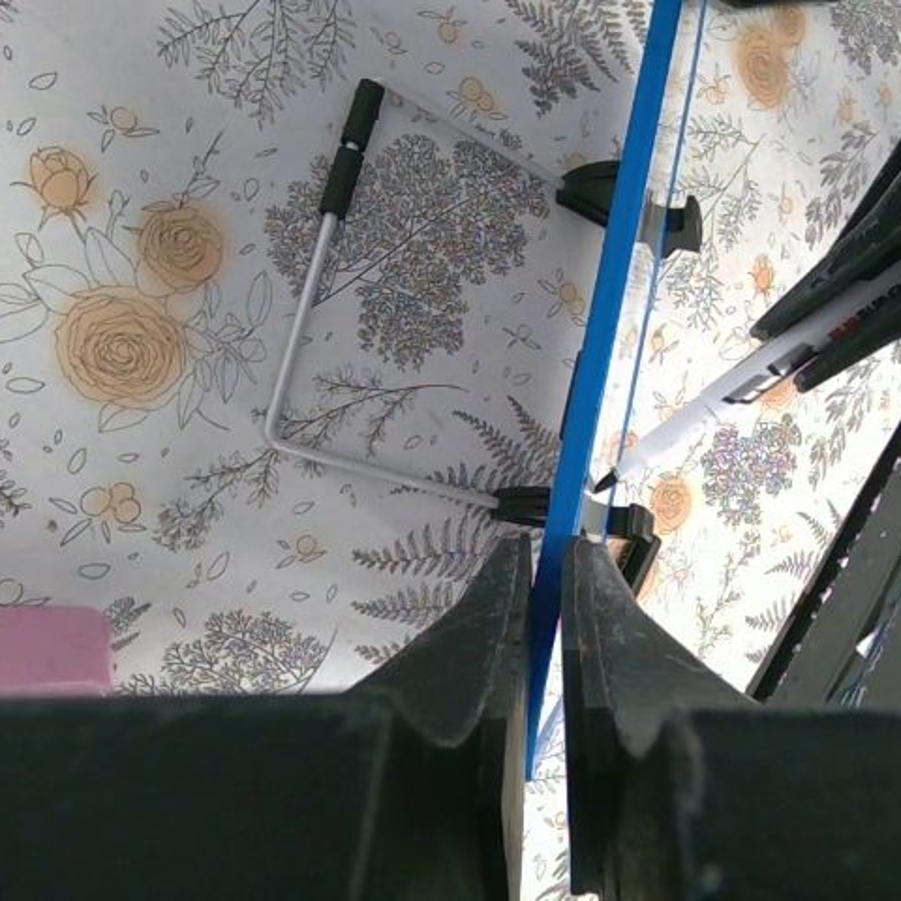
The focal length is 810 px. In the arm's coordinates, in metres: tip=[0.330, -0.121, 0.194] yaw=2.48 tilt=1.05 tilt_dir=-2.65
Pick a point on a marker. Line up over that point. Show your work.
Marker: at (855, 305)
Where the gripper would land: (280, 527)
Offset right in the picture ≈ 0.079 m
Offset up in the picture ≈ 0.056 m
Picture right, in the arm's axes = (cos(yaw), sin(yaw)) = (cos(2.48), sin(2.48)) = (-0.789, 0.614)
Picture up, in the arm's axes = (-sin(yaw), cos(yaw)) = (-0.614, -0.789)
Move = offset right * picture right + offset up * picture up = 0.079 * (-0.789, 0.614) + 0.056 * (-0.614, -0.789) = (-0.097, 0.004) m
Goal = tip + move = (0.330, -0.121) + (-0.097, 0.004) = (0.233, -0.117) m
Distance to move = sqrt((-0.097)^2 + 0.004^2) = 0.097 m
Lined up before moving (within 0.02 m)? 0.097 >= 0.02, so no
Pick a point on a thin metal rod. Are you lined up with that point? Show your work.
Thin metal rod: at (274, 440)
Where the gripper would land: (280, 527)
Offset right in the picture ≈ -0.003 m
Offset up in the picture ≈ 0.032 m
Picture right, in the arm's axes = (cos(yaw), sin(yaw)) = (cos(2.48), sin(2.48)) = (-0.789, 0.614)
Picture up, in the arm's axes = (-sin(yaw), cos(yaw)) = (-0.614, -0.789)
Move = offset right * picture right + offset up * picture up = -0.003 * (-0.789, 0.614) + 0.032 * (-0.614, -0.789) = (-0.017, -0.027) m
Goal = tip + move = (0.330, -0.121) + (-0.017, -0.027) = (0.313, -0.148) m
Distance to move = sqrt((-0.017)^2 + (-0.027)^2) = 0.032 m
Lined up (within 0.02 m)? 0.032 >= 0.02, so no
